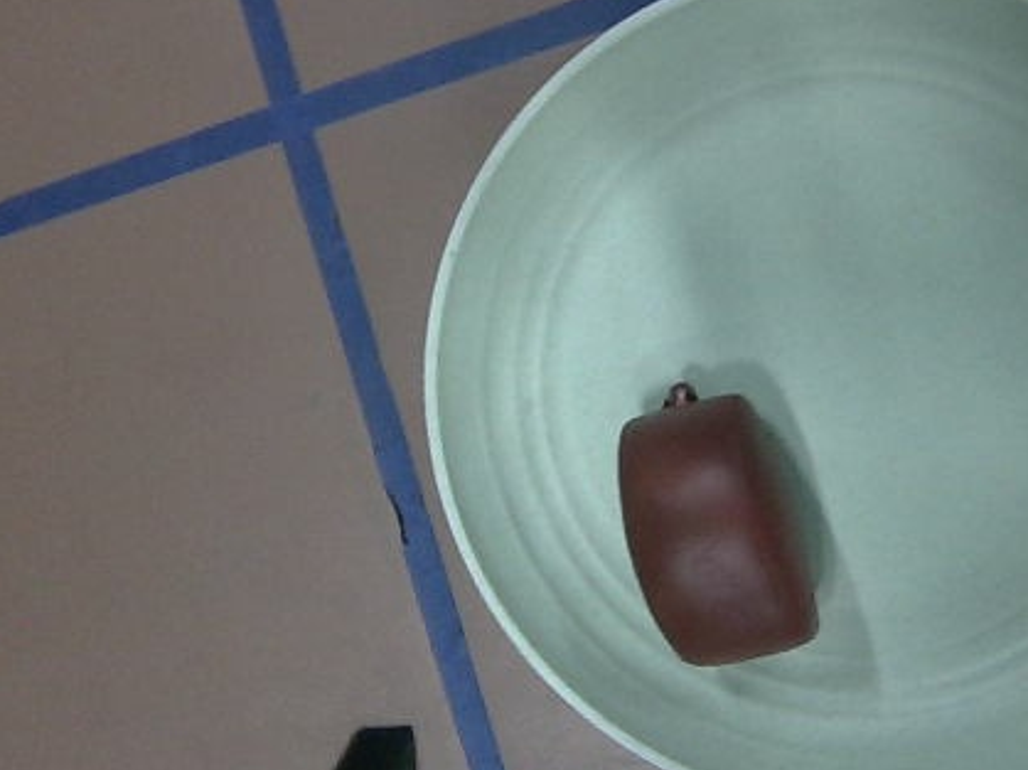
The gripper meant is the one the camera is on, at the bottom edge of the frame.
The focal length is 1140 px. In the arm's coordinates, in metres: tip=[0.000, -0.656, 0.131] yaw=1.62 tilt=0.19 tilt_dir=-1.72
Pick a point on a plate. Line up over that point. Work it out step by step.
Plate: pixel (889, 200)
Where the gripper would land: (809, 553)
Offset right in the picture ~ 0.018 m
Offset up in the picture ~ 0.083 m
Picture right, in the arm's axes = (cos(yaw), sin(yaw)) = (cos(1.62), sin(1.62)) = (-0.049, 0.999)
Picture up, in the arm's axes = (-sin(yaw), cos(yaw)) = (-0.999, -0.049)
Move = offset right * picture right + offset up * picture up = 0.018 * (-0.049, 0.999) + 0.083 * (-0.999, -0.049) = (-0.084, 0.014) m
New position = tip + move = (0.000, -0.656) + (-0.084, 0.014) = (-0.084, -0.642) m
Distance to move = sqrt((-0.084)**2 + 0.014**2) = 0.085 m
Lined up before the move (within 0.02 m)? 0.085 >= 0.02, so no
